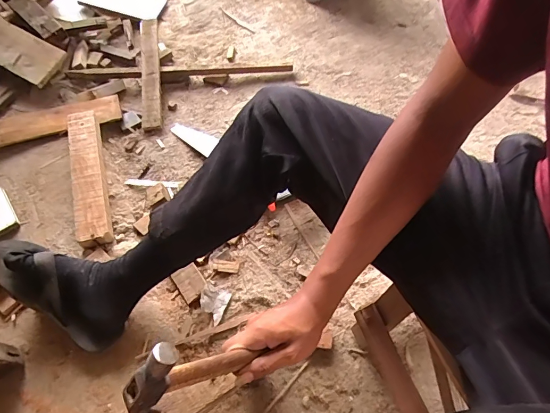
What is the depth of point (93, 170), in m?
0.846
